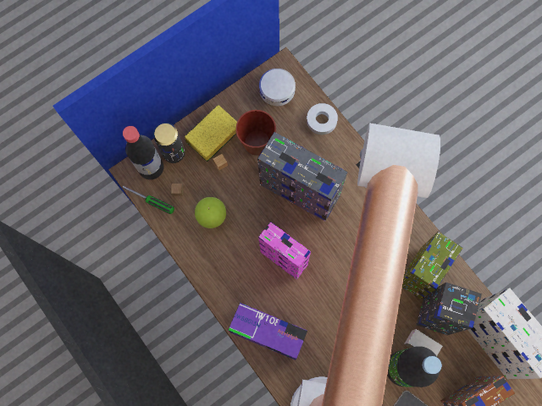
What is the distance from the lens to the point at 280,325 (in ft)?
4.713

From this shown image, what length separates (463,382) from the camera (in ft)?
4.881

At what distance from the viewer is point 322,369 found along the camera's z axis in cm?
149.9

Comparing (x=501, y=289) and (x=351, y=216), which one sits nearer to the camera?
(x=351, y=216)

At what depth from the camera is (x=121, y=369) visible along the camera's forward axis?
1.642m

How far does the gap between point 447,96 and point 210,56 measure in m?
1.192

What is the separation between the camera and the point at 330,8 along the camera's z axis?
257.8 cm

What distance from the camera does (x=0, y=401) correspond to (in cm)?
223.9

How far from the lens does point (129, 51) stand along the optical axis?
8.348 feet

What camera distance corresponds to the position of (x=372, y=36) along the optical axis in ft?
8.353

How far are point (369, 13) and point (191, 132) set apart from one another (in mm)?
1235

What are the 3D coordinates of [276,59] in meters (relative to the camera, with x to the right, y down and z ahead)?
(0.013, -0.348, 1.684)

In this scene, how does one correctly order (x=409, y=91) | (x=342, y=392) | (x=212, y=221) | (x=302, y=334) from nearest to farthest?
(x=342, y=392)
(x=302, y=334)
(x=212, y=221)
(x=409, y=91)

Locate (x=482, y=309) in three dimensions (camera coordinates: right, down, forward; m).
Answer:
(0.408, 0.207, 1.342)

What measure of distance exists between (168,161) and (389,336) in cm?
82.1

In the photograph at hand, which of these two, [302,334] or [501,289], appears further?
[501,289]

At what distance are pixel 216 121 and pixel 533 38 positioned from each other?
1.484 m
